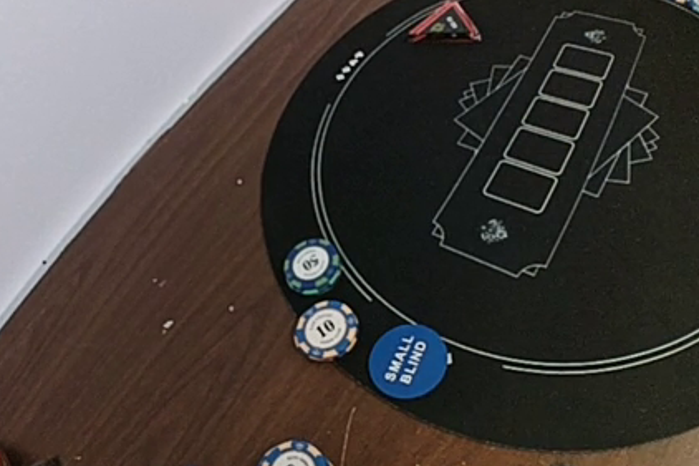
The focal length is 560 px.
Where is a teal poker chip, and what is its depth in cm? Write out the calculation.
Location: (310, 266)
Edges: (284, 266), (340, 266)
Apparent span = 340 - 284 = 56 px
Real span ≈ 4.0 cm
Distance = focal length * real span / apparent span = 560 * 4.0 / 56 = 40.0 cm
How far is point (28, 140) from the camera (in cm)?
49.3
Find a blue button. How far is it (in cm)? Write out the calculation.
Location: (409, 355)
Edges: (370, 362), (448, 362)
Apparent span = 448 - 370 = 78 px
Real span ≈ 4.8 cm
Distance = focal length * real span / apparent span = 560 * 4.8 / 78 = 34.5 cm
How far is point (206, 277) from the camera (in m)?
0.431
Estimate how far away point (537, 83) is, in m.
0.415
